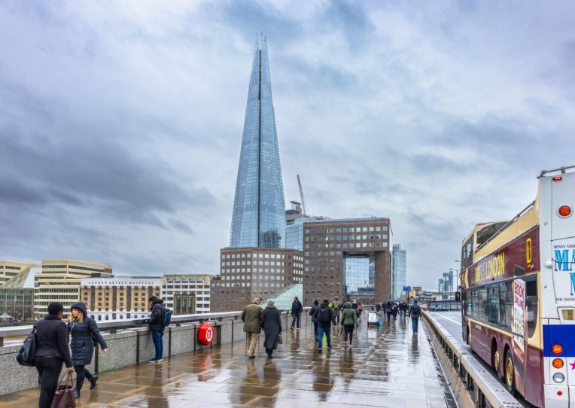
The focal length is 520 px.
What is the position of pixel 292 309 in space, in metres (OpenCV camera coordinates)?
(0.26, 5.64, 27.86)

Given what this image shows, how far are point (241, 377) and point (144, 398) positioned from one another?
9.44 ft

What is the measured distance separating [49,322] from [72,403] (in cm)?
101

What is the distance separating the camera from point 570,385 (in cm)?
699

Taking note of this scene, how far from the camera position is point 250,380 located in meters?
11.0

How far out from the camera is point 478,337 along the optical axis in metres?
14.5

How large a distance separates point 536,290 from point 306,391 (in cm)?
466

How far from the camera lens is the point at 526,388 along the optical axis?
7.83m

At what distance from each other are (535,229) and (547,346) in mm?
1655

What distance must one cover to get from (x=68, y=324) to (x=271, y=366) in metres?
5.76

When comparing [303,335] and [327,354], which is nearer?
[327,354]

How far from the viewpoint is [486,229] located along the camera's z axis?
15.9 metres

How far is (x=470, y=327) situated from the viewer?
16.6 metres

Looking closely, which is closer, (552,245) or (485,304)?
(552,245)

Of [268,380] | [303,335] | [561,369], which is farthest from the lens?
[303,335]

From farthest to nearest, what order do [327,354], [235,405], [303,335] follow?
[303,335]
[327,354]
[235,405]

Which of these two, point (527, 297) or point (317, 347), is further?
point (317, 347)

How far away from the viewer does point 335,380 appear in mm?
11241

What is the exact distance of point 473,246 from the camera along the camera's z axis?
16.6 metres

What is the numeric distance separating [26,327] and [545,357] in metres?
8.35

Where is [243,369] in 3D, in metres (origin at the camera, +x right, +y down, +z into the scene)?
(-1.05, 3.97, 12.48)

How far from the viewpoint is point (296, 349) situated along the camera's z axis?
17560 millimetres

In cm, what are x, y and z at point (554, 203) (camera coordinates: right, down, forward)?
(379, -1, 739)
